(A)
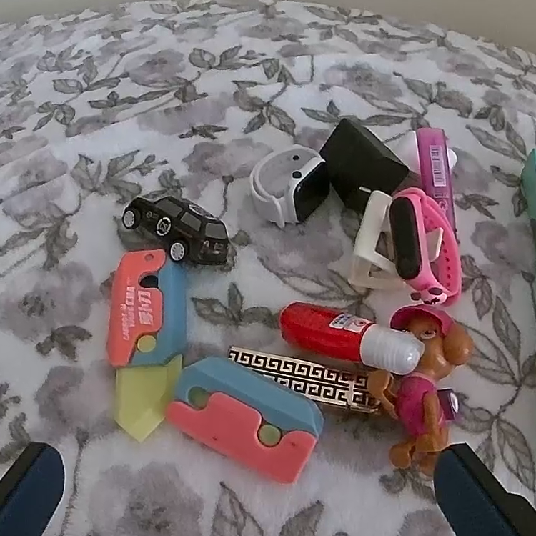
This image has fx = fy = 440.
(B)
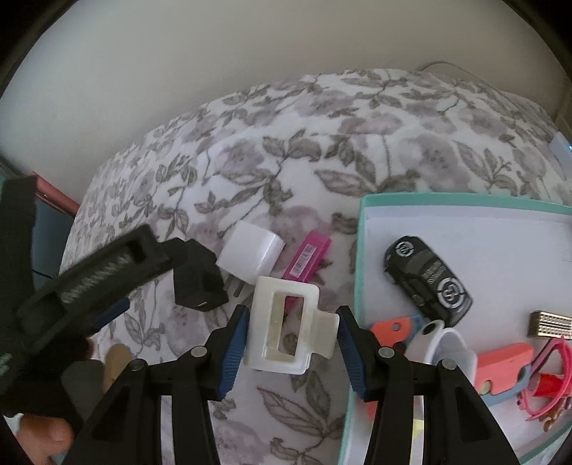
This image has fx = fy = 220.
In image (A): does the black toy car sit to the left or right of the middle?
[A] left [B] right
A
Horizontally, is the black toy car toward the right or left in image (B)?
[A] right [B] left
A
